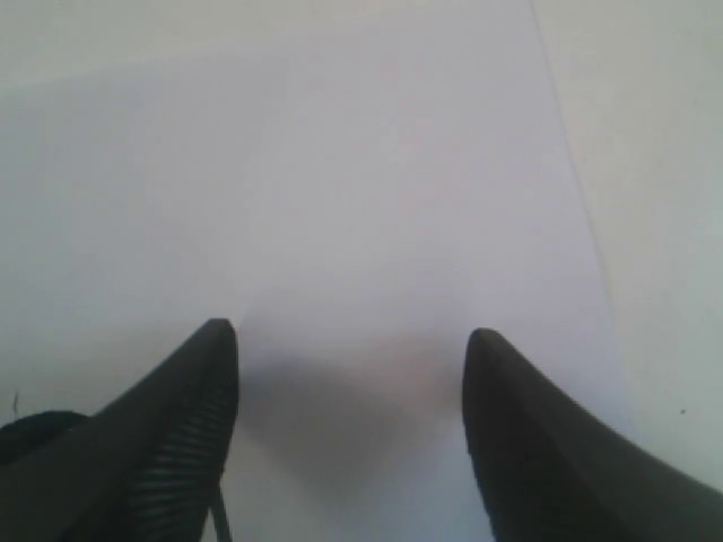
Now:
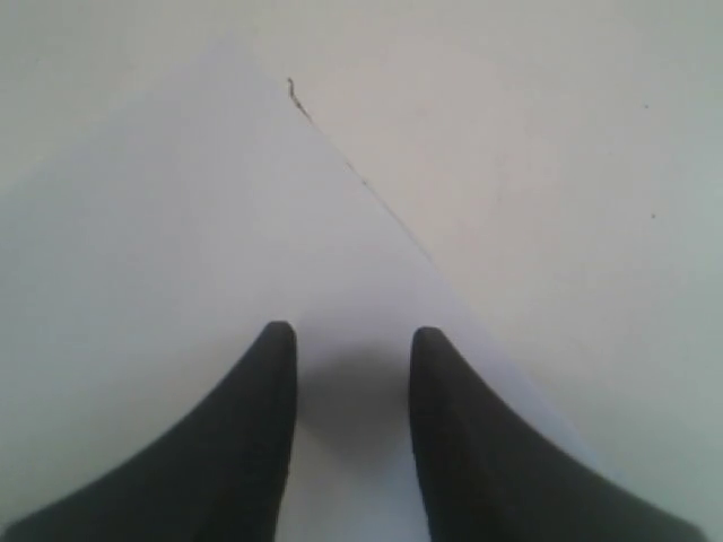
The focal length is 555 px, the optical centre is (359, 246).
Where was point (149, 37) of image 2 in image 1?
out of view
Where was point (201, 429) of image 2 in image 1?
on the gripper
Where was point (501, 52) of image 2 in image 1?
[677, 16]
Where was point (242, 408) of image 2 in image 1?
on the gripper
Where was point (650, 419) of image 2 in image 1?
out of view
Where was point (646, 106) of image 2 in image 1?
out of view
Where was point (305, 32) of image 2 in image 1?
out of view
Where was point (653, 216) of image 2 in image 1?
out of view
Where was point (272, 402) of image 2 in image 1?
on the gripper
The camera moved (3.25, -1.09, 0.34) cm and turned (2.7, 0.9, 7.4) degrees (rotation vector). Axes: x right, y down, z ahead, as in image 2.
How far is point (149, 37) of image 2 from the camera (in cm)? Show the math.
Match in image 1: out of view, so can't triangulate
Depth ≈ 13.3 cm
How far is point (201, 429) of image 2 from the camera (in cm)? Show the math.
Match in image 1: it moves with the camera, so can't triangulate
Depth ≈ 7.8 cm
